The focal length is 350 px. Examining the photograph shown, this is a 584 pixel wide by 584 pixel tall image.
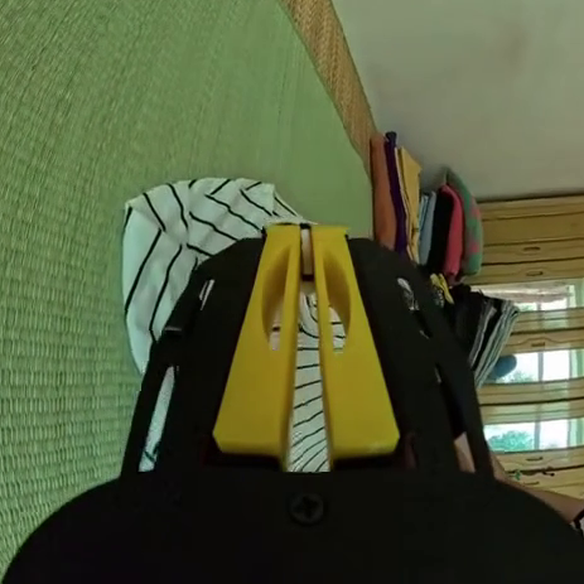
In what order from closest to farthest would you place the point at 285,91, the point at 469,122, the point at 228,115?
1. the point at 228,115
2. the point at 285,91
3. the point at 469,122

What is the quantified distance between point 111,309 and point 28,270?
0.309 ft

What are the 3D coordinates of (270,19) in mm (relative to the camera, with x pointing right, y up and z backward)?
(-50, 552, -588)

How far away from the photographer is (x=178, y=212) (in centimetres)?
36.5

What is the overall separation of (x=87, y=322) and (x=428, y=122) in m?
1.956

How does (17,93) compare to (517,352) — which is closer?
(17,93)

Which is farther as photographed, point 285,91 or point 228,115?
point 285,91

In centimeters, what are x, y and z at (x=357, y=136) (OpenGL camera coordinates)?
(26.5, 62.2, -132.8)

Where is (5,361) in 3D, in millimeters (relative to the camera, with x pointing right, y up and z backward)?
(-216, -60, -219)

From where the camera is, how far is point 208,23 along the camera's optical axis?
410 millimetres

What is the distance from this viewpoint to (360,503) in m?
0.054

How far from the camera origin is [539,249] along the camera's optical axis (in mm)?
2471

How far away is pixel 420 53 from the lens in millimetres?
1231

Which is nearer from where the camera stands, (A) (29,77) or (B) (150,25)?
(A) (29,77)

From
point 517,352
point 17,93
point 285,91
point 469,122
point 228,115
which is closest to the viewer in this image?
point 17,93

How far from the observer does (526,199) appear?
2.541m

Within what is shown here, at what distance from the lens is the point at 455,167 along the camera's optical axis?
2173 millimetres

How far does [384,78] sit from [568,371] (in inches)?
103.37

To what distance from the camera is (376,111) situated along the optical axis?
1682mm

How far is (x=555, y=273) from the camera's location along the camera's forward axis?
2.400 metres

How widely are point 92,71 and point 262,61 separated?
397 millimetres

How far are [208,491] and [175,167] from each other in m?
0.396

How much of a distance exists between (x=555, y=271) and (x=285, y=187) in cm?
276.4
